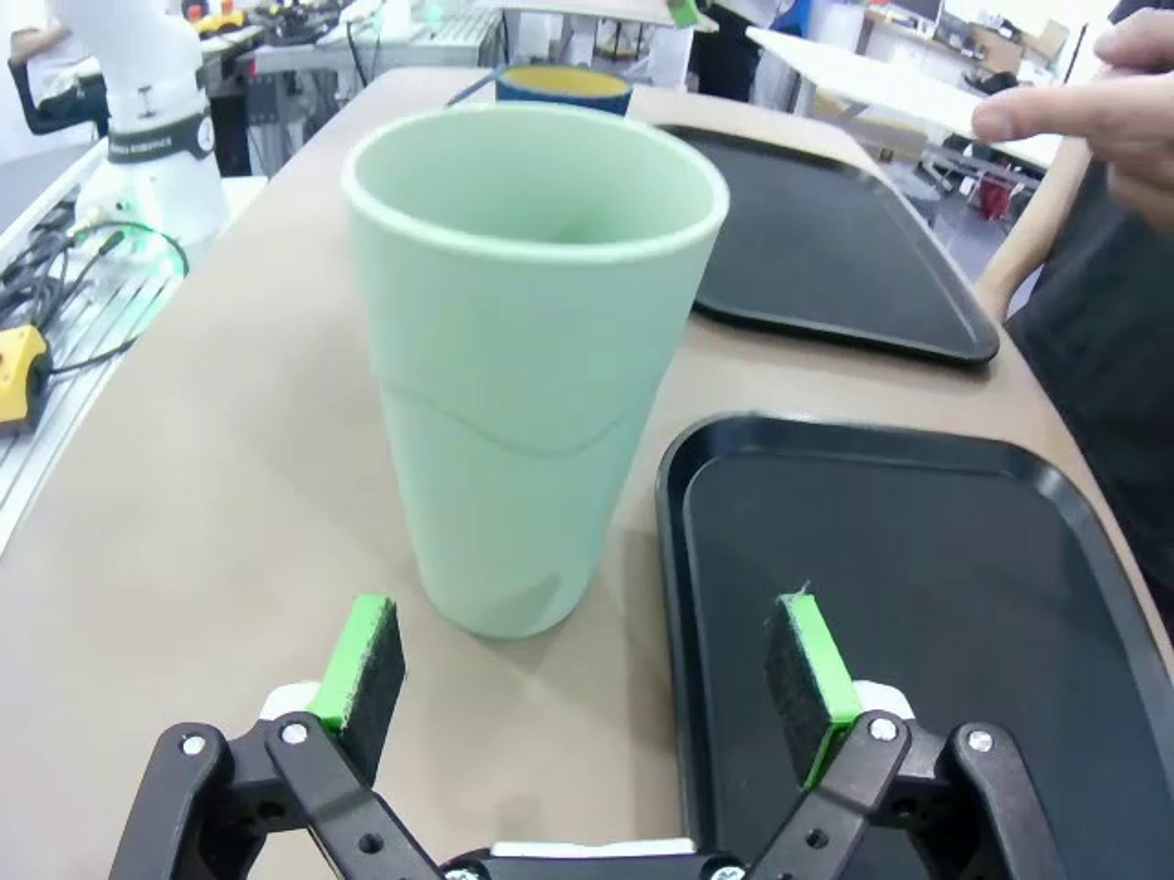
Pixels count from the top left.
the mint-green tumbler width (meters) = 0.07
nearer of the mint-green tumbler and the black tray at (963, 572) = mint-green tumbler
